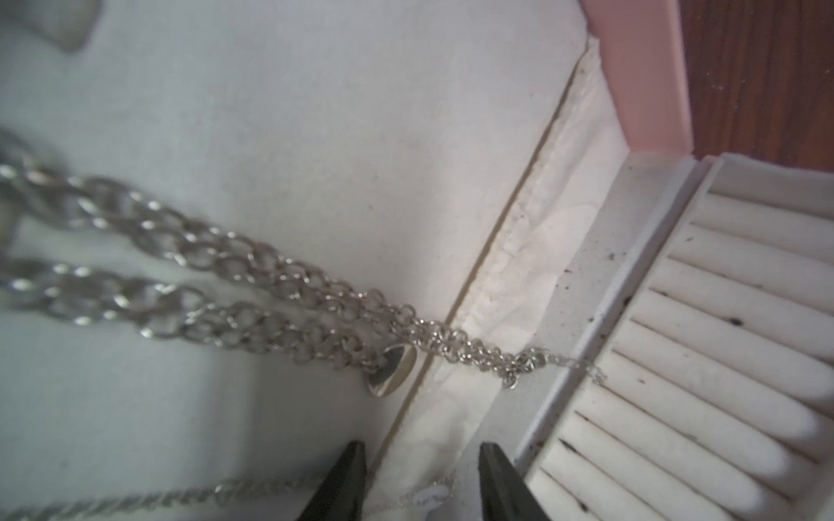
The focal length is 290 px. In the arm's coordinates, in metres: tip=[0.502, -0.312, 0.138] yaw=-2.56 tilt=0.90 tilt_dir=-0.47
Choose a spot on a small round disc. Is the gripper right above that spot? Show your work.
Small round disc: at (392, 369)
Going straight down, the gripper lands at: (464, 422)
Gap right in the picture ~ -0.003 m
Gap up in the picture ~ 0.021 m
Picture right, in the arm's axes = (cos(yaw), sin(yaw)) = (cos(-2.56), sin(-2.56)) = (-0.836, -0.549)
Picture up, in the arm's axes = (-sin(yaw), cos(yaw)) = (0.549, -0.836)
Move = gap right * picture right + gap up * picture up = -0.003 * (-0.836, -0.549) + 0.021 * (0.549, -0.836) = (0.014, -0.016) m
New position = tip + move = (0.502, -0.312) + (0.014, -0.016) = (0.516, -0.328) m
Distance to move = sqrt(0.014**2 + (-0.016)**2) = 0.021 m
Lined up (within 0.02 m)? 0.021 >= 0.02, so no
